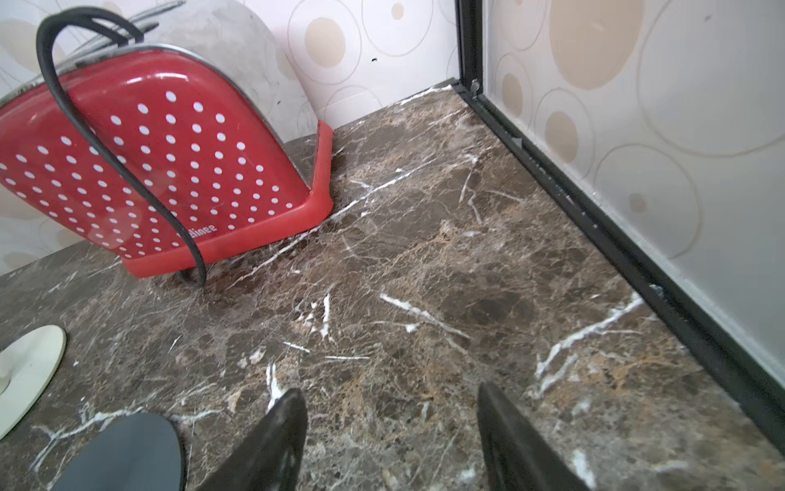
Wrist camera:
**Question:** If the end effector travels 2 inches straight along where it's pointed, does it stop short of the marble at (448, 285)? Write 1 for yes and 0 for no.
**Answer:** 1

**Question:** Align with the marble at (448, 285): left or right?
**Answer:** right

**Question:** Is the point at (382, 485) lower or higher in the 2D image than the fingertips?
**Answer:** lower

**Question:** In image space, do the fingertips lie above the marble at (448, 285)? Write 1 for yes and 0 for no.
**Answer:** 0

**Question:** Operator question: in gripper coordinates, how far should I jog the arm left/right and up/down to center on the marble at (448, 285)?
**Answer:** right: 1.9 inches; down: 1.9 inches

